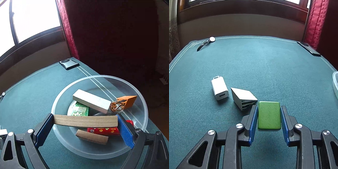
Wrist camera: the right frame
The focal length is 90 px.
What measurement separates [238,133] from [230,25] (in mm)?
676

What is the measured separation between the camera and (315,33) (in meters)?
0.440

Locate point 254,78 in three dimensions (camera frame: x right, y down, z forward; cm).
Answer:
(0.2, -1.4, 23.4)

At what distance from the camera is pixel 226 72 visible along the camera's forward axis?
0.798 feet

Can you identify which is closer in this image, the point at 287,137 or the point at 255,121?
the point at 287,137

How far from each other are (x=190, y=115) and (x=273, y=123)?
0.161m

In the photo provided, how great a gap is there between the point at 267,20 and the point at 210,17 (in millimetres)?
413

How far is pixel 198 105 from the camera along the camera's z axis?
0.172 metres

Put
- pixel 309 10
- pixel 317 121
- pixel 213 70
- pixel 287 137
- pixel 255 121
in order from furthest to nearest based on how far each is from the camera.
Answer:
1. pixel 309 10
2. pixel 213 70
3. pixel 317 121
4. pixel 255 121
5. pixel 287 137

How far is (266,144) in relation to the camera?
13.1cm

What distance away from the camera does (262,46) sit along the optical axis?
0.373 metres

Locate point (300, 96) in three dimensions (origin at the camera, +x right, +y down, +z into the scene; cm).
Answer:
(11.1, 3.0, 20.3)

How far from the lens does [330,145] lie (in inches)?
1.55

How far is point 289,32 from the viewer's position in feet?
2.022

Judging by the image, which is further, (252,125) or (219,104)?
(219,104)

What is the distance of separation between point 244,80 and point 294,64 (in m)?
0.188

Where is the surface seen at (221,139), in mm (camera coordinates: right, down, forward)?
(-28, 45, 67)

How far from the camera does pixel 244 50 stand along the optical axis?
33.7 cm

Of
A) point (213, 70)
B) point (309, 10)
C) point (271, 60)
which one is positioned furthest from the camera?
point (309, 10)

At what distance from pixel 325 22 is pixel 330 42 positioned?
0.154m

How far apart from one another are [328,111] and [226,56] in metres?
0.347

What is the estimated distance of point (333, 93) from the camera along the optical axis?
0.215 m

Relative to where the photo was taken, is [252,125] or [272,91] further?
[272,91]
